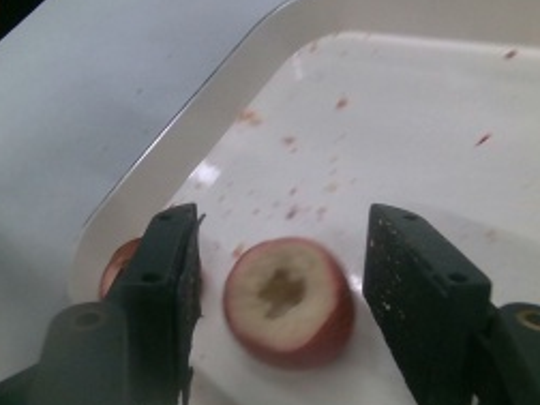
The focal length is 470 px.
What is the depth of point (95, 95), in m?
0.258
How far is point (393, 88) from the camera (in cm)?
15.2
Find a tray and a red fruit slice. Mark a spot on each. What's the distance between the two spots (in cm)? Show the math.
Tray: pixel (476, 101), depth ≈ 13.4 cm
Red fruit slice: pixel (288, 296), depth ≈ 10.5 cm
Difference across the image ≈ 7.7 cm
Depth difference = 13.4 - 10.5 = 2.9 cm
Total distance = sqrt(difference across the image^2 + depth difference^2) = sqrt(7.7^2 + 2.9^2) = 8.2 cm
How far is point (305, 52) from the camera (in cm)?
18.5
